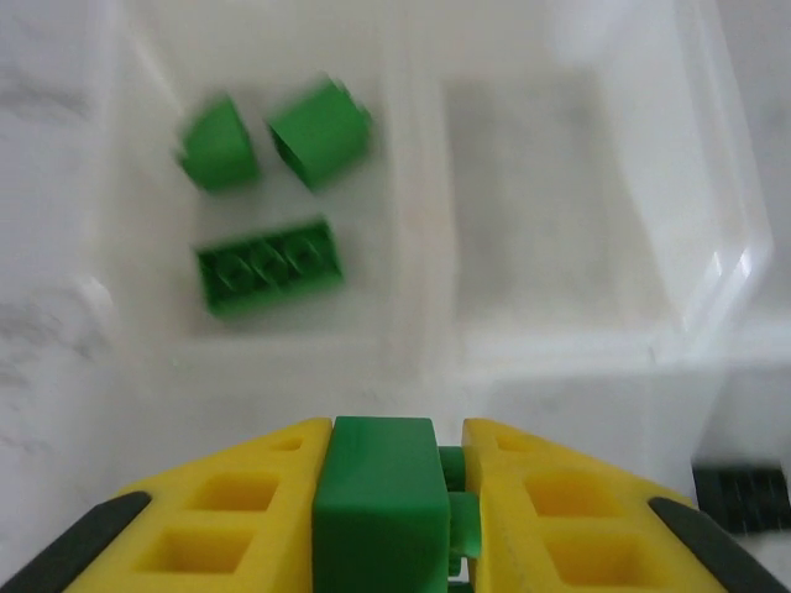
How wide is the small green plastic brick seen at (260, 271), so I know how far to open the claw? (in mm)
Roughly 33 millimeters

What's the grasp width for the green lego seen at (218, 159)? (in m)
Roughly 0.035 meters

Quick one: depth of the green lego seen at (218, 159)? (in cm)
Roughly 22.6 centimeters

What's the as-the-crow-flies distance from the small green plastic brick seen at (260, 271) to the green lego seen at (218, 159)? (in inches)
Roughly 2.2 inches

